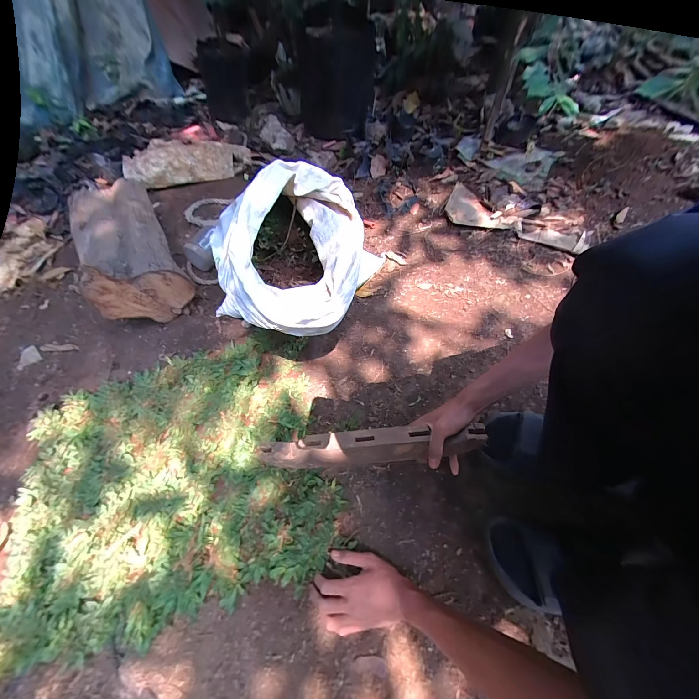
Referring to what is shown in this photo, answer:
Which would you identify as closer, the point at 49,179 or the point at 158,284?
the point at 158,284

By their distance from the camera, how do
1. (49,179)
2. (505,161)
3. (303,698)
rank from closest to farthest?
1. (303,698)
2. (505,161)
3. (49,179)

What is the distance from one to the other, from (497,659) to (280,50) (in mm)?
1890

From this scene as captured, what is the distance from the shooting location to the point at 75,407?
2.313ft

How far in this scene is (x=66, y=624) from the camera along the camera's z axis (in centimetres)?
49.0

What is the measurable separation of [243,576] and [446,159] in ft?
4.526

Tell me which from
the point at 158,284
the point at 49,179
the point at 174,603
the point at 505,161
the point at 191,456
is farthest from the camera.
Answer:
the point at 49,179

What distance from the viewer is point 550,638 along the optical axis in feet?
1.377

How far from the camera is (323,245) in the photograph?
0.571 m

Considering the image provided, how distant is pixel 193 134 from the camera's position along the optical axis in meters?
1.406

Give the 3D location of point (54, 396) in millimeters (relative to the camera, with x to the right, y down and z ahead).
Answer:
(-754, 119, 749)

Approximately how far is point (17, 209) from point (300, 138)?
1150mm

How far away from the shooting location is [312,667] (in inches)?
17.62

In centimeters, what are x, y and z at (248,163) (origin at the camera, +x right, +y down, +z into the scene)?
(-40.9, -75.2, 118.7)

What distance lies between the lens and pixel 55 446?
0.655 meters

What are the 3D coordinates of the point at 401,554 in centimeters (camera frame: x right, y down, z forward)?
(8.8, 35.0, 50.0)

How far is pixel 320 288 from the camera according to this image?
1.818 ft

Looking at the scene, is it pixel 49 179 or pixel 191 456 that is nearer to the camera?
pixel 191 456

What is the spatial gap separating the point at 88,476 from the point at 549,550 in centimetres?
85.4

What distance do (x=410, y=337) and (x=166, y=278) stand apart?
2.023ft

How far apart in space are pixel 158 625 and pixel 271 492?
25.5 centimetres

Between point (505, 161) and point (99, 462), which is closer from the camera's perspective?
point (99, 462)

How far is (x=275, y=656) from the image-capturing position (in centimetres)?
45.8
